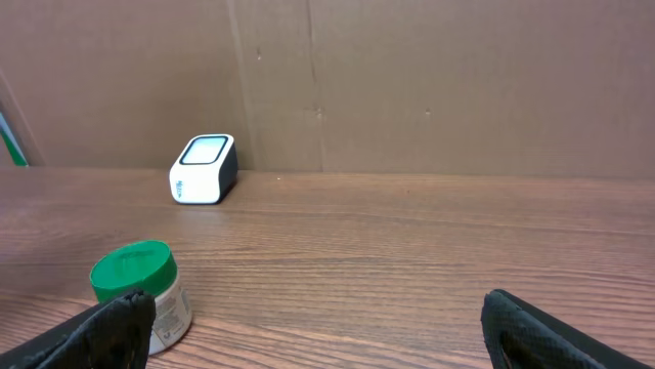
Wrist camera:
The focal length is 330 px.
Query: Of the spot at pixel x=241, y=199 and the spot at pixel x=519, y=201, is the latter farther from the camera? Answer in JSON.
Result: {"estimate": false}
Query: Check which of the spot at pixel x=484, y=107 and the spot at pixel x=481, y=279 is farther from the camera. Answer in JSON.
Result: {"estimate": "spot at pixel x=484, y=107"}
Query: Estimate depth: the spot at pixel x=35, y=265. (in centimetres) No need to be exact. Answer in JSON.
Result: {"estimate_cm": 44}
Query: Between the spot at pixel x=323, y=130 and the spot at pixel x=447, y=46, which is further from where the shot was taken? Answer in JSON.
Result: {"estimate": "spot at pixel x=323, y=130"}
